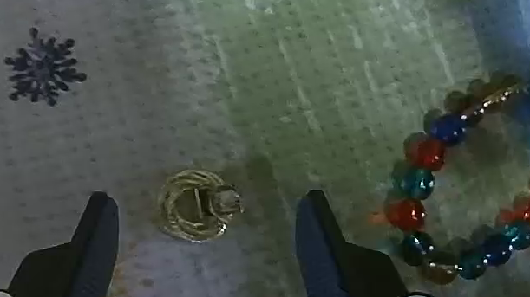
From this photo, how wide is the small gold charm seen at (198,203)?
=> Approximately 0.8 inches.
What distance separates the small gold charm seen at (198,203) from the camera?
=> Approximately 5.4 inches.
